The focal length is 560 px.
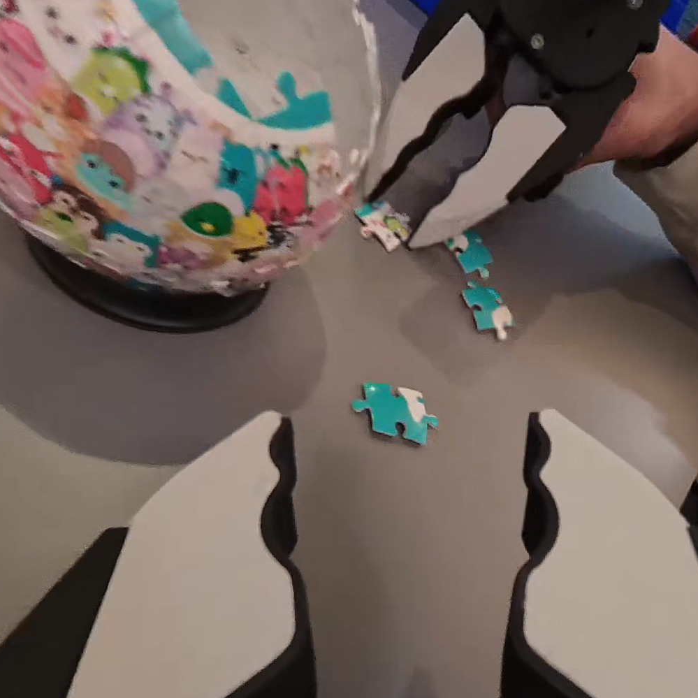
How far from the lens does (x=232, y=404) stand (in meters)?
0.22

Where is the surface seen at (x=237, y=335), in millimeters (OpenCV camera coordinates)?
(-43, -2, 244)

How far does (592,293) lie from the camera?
36.3 cm

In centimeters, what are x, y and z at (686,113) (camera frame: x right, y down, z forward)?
(18.8, -12.5, 31.9)

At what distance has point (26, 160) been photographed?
161 mm

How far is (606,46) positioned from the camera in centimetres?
26.7

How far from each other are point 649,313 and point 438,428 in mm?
217

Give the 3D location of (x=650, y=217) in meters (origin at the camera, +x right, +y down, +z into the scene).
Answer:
(0.248, -0.103, 0.461)

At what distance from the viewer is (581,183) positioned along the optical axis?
446 millimetres

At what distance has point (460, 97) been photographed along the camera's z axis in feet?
0.97

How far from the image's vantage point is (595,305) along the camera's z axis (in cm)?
35.5

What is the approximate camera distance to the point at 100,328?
22.4cm

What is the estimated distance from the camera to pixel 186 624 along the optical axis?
0.07 m
